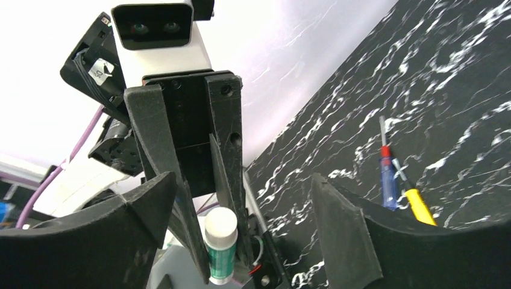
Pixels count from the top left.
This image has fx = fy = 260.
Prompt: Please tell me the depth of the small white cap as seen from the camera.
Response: It's 14.2 cm away.

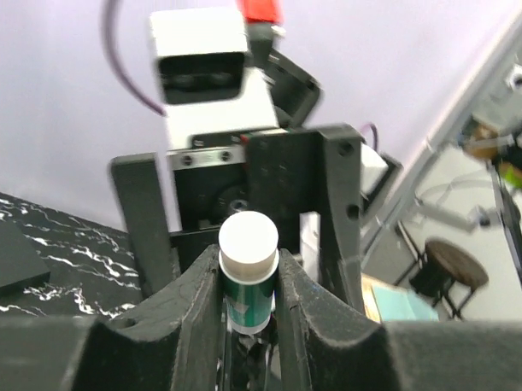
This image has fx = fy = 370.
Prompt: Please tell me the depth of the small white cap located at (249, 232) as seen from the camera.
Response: It's 11.0 cm away.

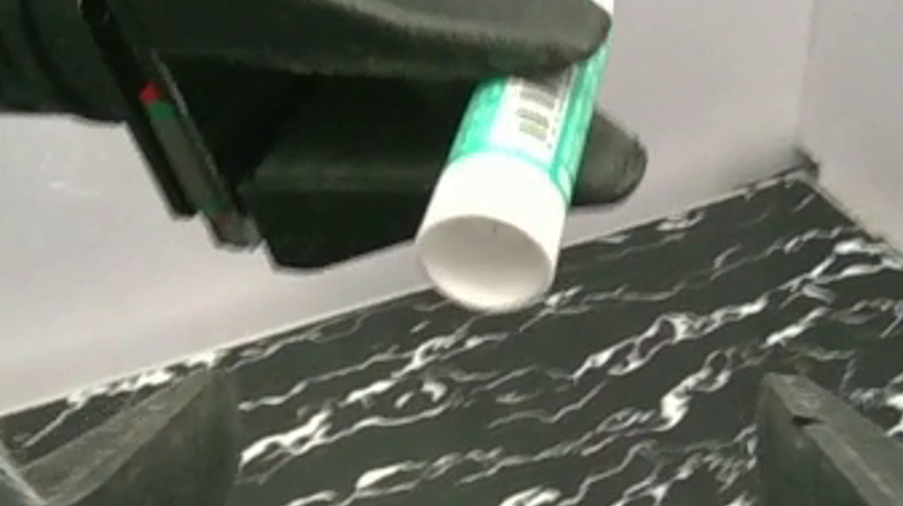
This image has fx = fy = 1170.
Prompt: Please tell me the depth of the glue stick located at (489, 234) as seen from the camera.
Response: It's 15.8 cm away.

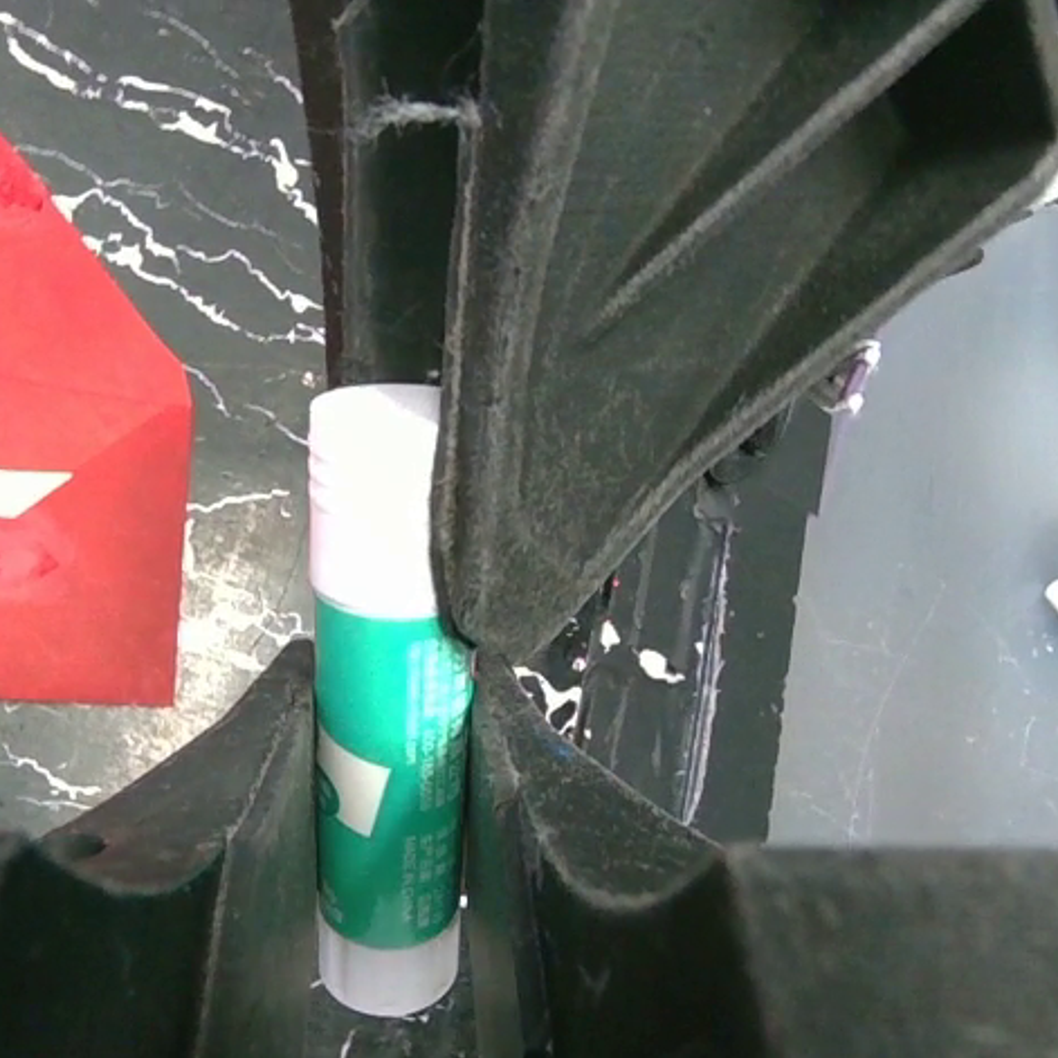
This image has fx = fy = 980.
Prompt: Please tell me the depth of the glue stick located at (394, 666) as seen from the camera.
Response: It's 11.3 cm away.

